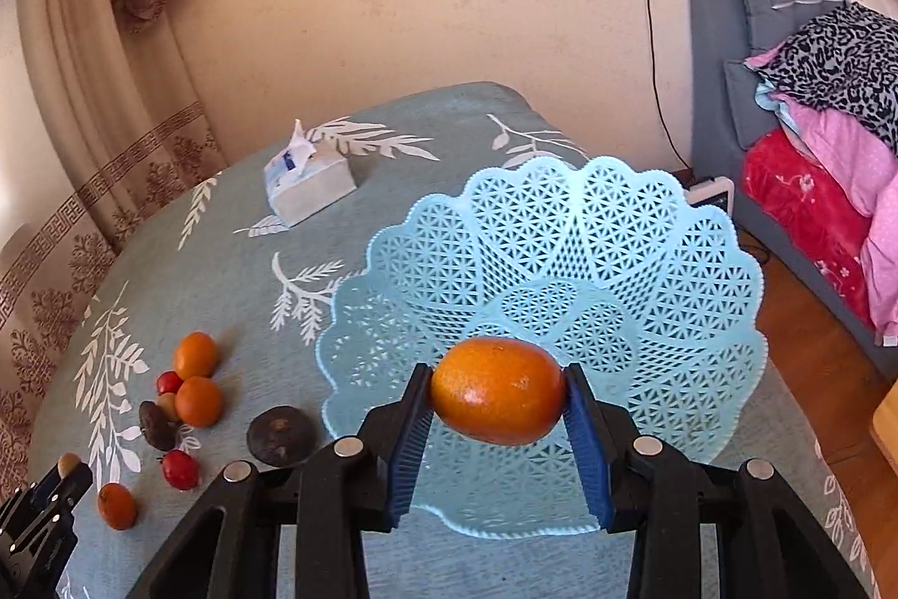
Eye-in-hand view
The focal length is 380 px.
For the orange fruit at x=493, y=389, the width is 4 centimeters.
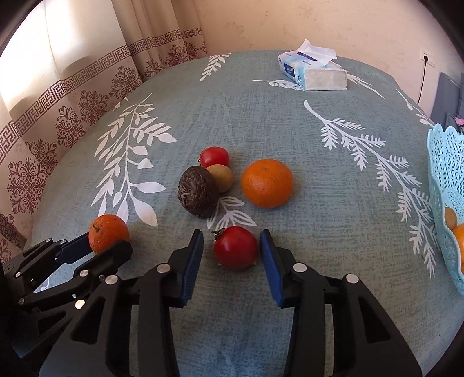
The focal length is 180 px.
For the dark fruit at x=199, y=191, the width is 3 centimeters.
